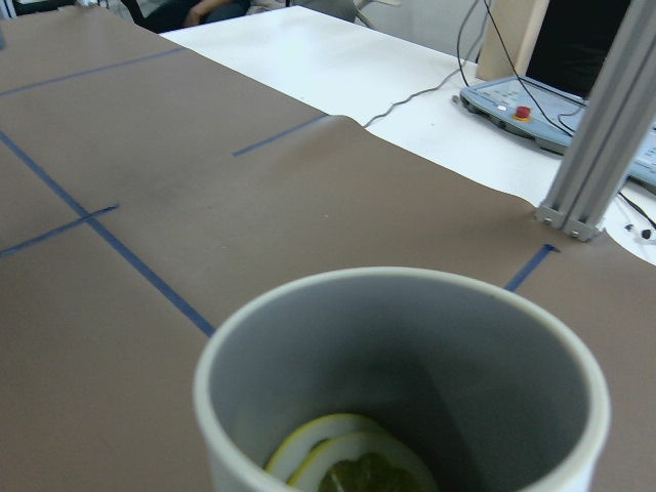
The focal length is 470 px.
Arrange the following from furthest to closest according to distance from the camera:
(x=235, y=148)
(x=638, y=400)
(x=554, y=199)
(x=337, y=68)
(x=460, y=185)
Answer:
(x=337, y=68) > (x=235, y=148) > (x=460, y=185) > (x=554, y=199) > (x=638, y=400)

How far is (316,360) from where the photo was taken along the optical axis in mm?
179

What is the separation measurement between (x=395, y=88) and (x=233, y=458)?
1.11 meters

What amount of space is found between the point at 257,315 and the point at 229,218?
1.320 ft

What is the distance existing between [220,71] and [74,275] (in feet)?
1.83

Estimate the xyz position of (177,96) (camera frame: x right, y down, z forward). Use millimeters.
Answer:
(-257, -250, 803)

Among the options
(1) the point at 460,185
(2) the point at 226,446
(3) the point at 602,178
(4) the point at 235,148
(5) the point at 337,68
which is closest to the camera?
(2) the point at 226,446

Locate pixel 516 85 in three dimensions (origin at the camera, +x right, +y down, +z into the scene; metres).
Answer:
(0.427, -0.364, 1.084)

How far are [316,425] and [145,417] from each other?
233mm

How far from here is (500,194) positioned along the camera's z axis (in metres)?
0.61

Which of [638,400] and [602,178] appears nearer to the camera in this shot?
[638,400]

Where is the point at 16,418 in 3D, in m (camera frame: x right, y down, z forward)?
(-0.236, 0.132, 0.356)

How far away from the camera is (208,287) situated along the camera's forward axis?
1.541 ft

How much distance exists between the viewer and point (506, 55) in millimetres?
1124

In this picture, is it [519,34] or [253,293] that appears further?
[519,34]

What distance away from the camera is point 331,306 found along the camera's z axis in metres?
0.17

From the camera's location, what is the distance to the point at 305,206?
0.58 metres

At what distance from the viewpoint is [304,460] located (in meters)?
0.17

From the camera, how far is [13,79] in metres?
0.82

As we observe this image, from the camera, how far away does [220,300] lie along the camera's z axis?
1.501 ft

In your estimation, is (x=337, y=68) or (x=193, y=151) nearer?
(x=193, y=151)

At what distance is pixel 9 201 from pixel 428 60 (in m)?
1.06

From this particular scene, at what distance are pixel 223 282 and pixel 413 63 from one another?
1.00 m
